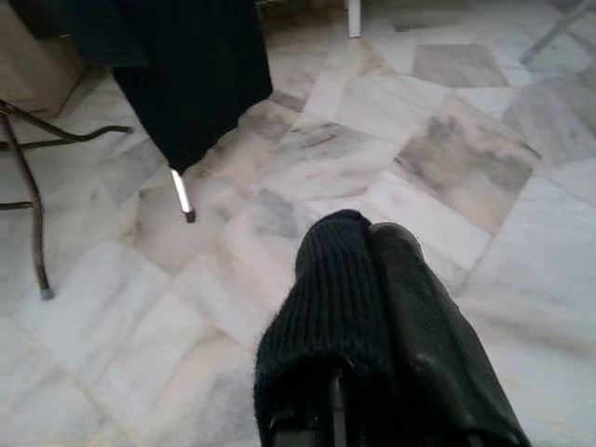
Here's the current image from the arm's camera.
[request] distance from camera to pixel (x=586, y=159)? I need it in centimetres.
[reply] 91.9 cm
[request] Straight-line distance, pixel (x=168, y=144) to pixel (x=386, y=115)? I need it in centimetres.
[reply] 63.9 cm
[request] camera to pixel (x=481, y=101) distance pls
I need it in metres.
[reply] 1.100 m
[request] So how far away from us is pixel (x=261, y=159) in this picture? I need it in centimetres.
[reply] 108.5 cm
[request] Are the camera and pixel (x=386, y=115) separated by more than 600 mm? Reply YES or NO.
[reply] YES
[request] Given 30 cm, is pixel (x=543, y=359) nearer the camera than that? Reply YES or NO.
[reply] NO
